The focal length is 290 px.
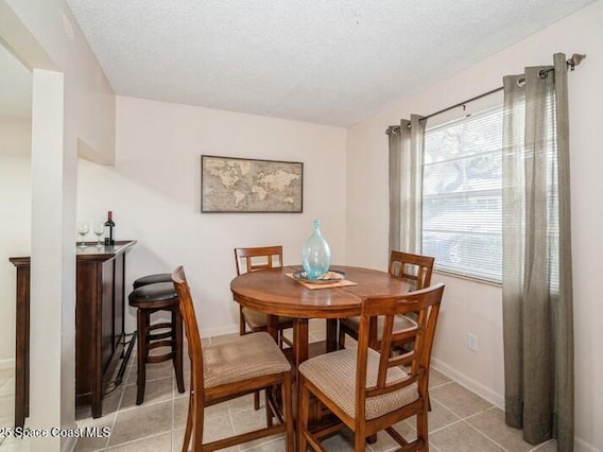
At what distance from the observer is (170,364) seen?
105 inches

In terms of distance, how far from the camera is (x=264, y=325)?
2131 mm

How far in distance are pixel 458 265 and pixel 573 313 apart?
838 mm

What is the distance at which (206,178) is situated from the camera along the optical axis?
3.22 meters

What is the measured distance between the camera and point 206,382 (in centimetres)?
138

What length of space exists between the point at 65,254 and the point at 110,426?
1.12m

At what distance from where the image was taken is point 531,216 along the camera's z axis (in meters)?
1.71

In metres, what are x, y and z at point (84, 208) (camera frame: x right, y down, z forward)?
(-2.03, -0.16, 2.83)

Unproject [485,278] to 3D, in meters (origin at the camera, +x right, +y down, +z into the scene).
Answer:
(1.39, 0.40, 2.16)

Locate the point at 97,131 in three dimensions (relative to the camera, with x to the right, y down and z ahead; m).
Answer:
(-1.54, -0.72, 2.28)

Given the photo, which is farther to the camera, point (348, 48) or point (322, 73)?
point (322, 73)

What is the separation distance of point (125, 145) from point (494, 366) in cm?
372

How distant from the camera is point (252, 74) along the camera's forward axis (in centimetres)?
246

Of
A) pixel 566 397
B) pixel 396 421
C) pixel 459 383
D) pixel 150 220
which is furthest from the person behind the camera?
pixel 150 220

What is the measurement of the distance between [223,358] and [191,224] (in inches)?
77.5

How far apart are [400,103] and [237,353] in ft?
9.03

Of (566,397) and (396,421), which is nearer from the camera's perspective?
(396,421)

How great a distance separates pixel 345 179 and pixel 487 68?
6.73 feet

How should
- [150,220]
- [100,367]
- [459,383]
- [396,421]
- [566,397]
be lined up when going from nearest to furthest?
1. [396,421]
2. [566,397]
3. [100,367]
4. [459,383]
5. [150,220]

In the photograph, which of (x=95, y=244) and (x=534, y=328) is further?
(x=95, y=244)

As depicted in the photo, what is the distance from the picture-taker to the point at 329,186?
3864mm

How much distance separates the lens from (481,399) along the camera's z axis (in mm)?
2098

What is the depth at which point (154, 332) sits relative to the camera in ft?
9.61
